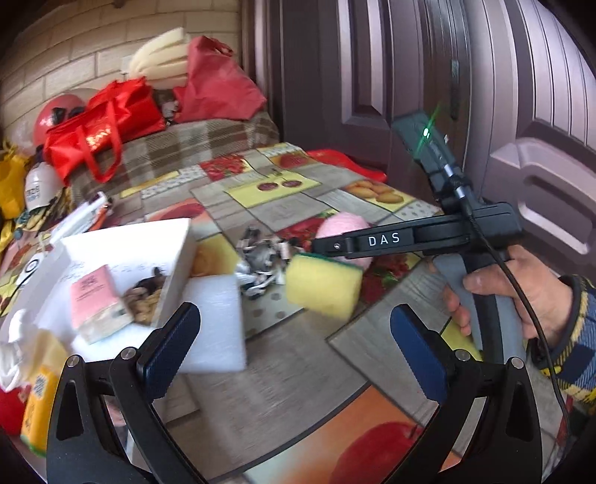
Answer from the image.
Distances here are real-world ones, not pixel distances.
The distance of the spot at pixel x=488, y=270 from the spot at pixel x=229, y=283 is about 20 cm.
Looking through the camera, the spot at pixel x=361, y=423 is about 11 cm away.
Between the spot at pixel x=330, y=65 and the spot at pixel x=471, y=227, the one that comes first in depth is the spot at pixel x=471, y=227.
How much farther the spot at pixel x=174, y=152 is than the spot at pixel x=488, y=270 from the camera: 49 cm.
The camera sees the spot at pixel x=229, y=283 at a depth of 19 cm.
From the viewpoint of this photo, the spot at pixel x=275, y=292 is 21 cm away.
